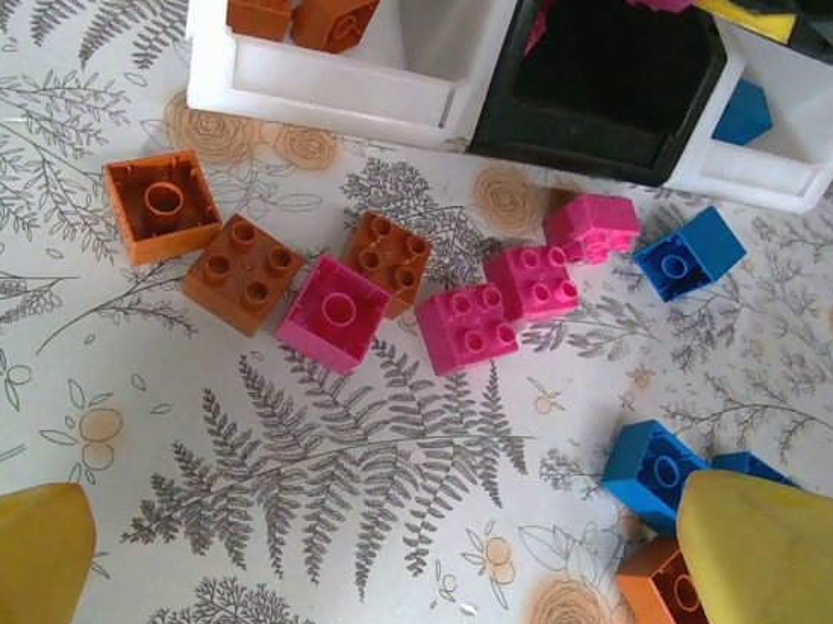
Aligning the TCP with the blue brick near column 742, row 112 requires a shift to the right.
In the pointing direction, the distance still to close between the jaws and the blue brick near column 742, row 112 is 29.6 centimetres.
